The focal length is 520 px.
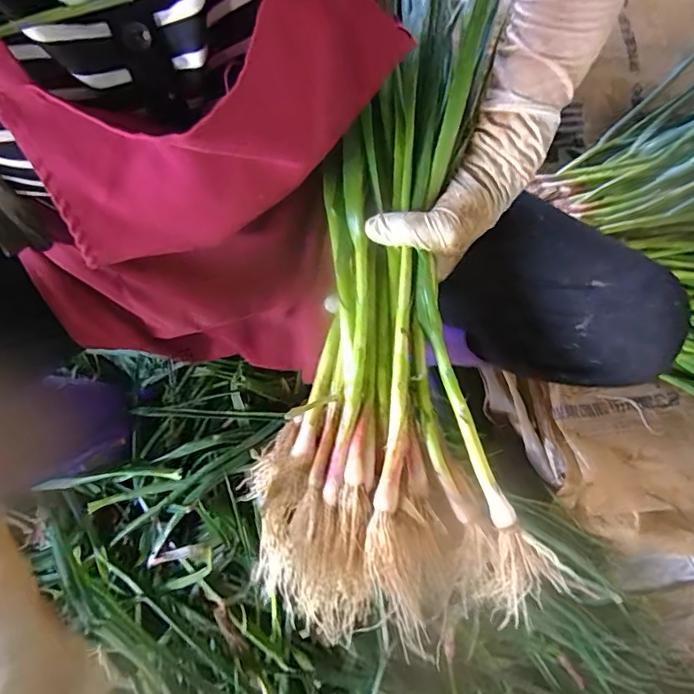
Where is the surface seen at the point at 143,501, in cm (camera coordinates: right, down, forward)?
(-22.9, 17.2, 60.4)

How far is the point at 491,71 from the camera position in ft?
1.178

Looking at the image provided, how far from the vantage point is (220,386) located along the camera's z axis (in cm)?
65.1

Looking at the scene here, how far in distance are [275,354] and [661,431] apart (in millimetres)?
528

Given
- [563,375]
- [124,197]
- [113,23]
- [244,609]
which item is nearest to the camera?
[113,23]

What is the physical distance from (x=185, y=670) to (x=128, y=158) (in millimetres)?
576

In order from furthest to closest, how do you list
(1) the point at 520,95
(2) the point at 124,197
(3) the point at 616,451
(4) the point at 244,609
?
1. (3) the point at 616,451
2. (4) the point at 244,609
3. (1) the point at 520,95
4. (2) the point at 124,197

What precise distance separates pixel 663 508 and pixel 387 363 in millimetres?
522

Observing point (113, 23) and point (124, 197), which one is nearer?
point (113, 23)

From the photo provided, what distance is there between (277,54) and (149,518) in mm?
533

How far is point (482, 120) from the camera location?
36.6cm

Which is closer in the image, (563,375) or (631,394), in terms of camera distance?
(563,375)

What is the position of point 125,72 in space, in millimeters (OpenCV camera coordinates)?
(-99, -124, 229)

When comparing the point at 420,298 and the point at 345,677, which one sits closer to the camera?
the point at 420,298

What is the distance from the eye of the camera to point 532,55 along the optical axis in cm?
34.0

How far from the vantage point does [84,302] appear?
0.456m

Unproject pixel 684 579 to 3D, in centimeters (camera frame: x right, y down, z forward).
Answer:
(45.6, 31.0, 69.6)

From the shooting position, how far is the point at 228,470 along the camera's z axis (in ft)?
1.928

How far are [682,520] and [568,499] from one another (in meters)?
0.145

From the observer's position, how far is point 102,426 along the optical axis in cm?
63.9

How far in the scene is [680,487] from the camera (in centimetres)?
66.9

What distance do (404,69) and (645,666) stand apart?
78.6cm

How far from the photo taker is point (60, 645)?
0.960 ft
